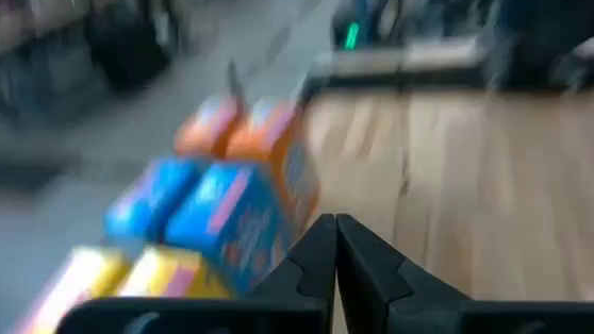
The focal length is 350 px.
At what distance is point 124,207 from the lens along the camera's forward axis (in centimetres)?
26.7

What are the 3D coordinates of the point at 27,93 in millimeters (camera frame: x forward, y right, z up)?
(2913, -2244, 615)

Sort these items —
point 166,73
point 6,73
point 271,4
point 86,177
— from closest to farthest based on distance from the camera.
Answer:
point 86,177
point 6,73
point 166,73
point 271,4

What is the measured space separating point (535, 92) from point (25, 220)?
2.747 meters

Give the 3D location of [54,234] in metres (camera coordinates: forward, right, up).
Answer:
(2.045, -1.423, -0.398)

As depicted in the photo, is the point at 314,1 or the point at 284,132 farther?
the point at 314,1

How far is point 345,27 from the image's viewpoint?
6.655 ft

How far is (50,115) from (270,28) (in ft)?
7.869

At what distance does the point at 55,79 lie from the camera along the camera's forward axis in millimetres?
3374

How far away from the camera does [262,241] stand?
277 mm

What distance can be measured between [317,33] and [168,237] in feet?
12.017

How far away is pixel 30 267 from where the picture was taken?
1.873 m

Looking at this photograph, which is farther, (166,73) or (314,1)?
(314,1)

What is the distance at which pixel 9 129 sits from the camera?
3.513 m

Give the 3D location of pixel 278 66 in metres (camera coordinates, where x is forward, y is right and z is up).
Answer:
(3.177, -0.168, 0.921)

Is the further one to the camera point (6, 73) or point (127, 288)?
point (6, 73)

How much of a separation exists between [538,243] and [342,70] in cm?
48.1

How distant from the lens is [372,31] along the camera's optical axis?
169.3 centimetres

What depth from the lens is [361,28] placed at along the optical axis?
1633 mm

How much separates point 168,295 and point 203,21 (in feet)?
17.173

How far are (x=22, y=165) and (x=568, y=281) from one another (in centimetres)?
352.8

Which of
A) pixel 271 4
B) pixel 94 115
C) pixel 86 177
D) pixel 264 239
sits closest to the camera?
pixel 264 239

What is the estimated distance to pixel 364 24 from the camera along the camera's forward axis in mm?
1614
